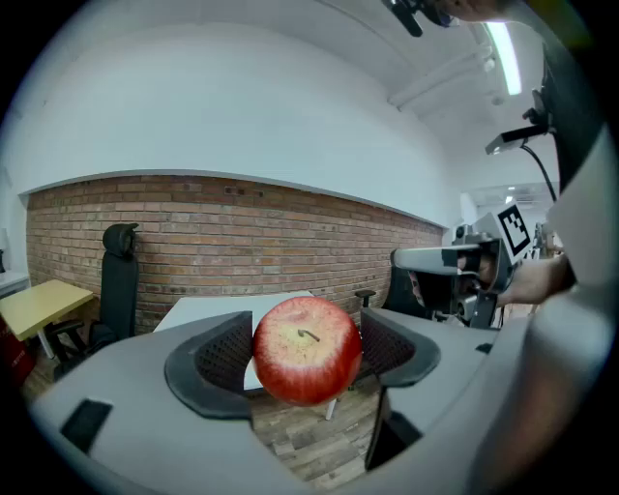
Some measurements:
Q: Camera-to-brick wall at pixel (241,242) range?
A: ~79 centimeters
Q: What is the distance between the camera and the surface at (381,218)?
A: ~128 centimeters
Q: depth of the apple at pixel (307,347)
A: ~7 centimeters
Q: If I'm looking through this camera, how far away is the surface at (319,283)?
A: ~102 centimeters
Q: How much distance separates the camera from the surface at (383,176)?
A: ~107 centimeters
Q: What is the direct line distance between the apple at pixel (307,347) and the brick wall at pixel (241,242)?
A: ~82 centimeters
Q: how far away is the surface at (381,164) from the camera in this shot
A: ~106 centimeters
